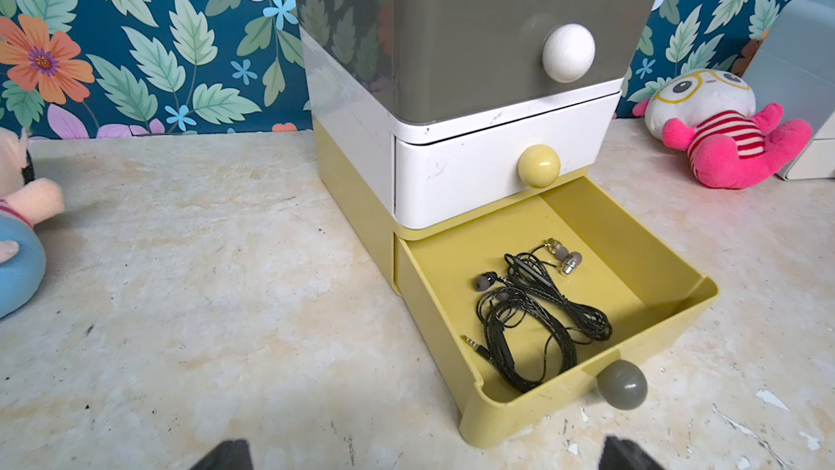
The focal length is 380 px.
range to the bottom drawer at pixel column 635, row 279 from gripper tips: 28.9 cm
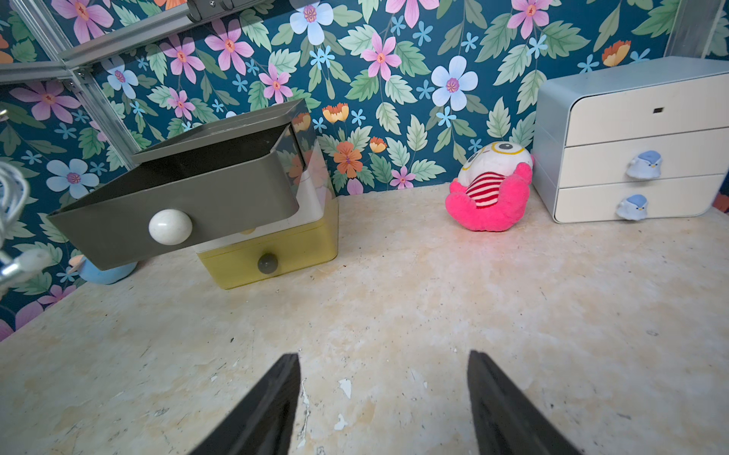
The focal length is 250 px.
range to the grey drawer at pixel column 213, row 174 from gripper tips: 20.5 cm
